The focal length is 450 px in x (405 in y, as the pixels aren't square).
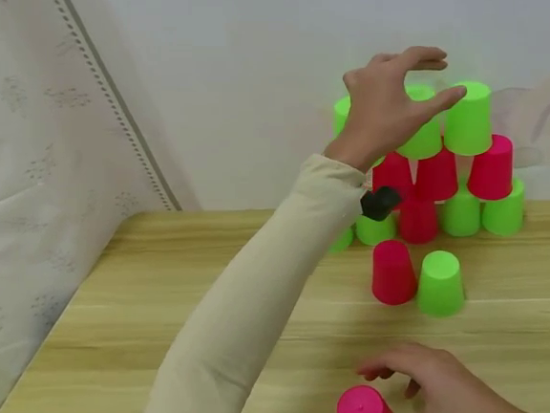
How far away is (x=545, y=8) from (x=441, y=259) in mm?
341

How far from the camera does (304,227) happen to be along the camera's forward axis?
1.153ft

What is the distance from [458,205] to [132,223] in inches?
20.09

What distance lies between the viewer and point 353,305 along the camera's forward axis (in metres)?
0.580

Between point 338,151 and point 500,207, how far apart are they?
1.061ft

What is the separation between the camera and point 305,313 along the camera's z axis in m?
0.583

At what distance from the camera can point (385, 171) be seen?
1.829ft

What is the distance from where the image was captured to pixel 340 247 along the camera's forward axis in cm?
65.4

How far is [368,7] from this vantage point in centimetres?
44.7

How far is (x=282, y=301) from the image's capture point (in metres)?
0.347

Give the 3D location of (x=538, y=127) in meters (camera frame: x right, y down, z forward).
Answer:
(0.355, -0.117, 0.541)

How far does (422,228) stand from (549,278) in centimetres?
18.7

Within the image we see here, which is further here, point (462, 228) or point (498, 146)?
point (462, 228)

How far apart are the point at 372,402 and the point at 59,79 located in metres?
0.554

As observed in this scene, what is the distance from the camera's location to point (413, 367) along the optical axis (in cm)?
39.0

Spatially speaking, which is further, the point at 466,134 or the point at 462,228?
the point at 462,228

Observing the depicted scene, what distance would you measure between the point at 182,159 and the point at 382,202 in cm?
36.5

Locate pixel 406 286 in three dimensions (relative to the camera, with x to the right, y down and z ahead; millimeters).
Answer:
(165, 115, 560)

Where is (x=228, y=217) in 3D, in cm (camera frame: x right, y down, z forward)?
(-6.9, 1.8, 74.2)

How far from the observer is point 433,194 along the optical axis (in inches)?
23.27
